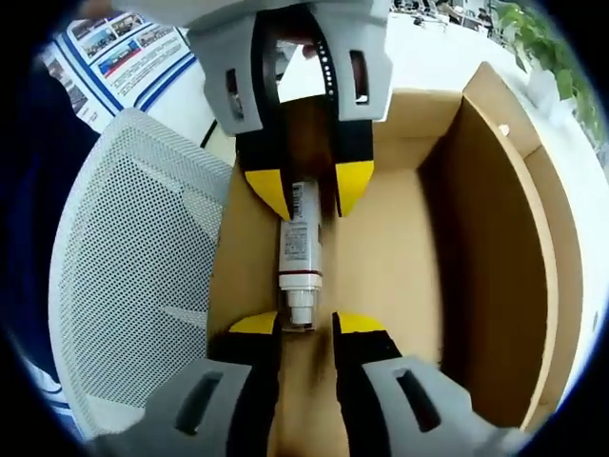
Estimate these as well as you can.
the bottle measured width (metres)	0.03
